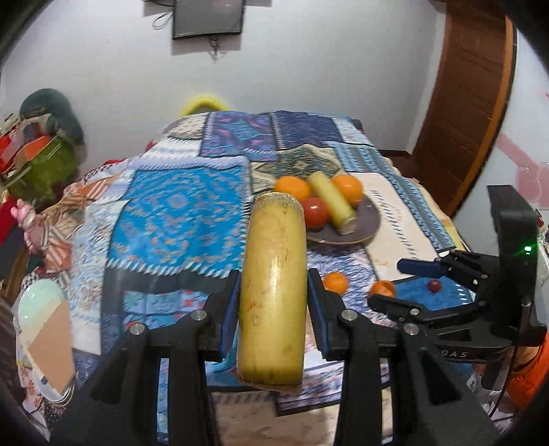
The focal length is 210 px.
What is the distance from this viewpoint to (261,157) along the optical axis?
49.7 cm

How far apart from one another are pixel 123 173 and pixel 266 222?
0.427m

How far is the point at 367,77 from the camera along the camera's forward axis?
1261mm

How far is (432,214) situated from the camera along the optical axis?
39.6cm

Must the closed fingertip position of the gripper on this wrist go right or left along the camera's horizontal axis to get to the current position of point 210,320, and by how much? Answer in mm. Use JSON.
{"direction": "left", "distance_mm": 25}

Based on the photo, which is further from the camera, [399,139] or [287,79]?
[399,139]

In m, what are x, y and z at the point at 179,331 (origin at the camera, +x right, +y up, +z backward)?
(-0.035, -0.041, -0.064)

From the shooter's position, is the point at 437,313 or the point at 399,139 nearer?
the point at 437,313

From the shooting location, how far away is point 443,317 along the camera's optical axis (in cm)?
10.3

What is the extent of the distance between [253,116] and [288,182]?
40.6 cm

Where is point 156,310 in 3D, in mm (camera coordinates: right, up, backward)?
(-144, -109, -212)

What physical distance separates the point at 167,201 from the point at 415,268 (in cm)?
36.0

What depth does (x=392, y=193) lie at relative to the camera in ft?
1.386

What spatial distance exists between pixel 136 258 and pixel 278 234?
236mm

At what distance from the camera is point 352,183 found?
1.142 feet

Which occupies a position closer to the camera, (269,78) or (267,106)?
(269,78)

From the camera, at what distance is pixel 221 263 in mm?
274

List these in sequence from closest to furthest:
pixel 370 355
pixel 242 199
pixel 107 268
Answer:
pixel 370 355, pixel 107 268, pixel 242 199

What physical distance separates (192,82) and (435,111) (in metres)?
2.151

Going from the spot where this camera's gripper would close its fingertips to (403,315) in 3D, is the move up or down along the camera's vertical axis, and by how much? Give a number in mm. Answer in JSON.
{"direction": "down", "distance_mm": 41}

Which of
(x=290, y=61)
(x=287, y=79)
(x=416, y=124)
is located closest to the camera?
(x=290, y=61)

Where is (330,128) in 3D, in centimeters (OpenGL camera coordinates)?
(17.5, 29.1, -60.6)

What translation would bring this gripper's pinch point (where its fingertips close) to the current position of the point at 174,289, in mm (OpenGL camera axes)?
(-123, -49, -96)

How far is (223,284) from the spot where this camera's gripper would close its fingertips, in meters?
0.146

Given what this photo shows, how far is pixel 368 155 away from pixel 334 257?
0.408 m

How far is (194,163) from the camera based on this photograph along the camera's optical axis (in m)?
0.426

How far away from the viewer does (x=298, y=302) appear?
0.094 meters
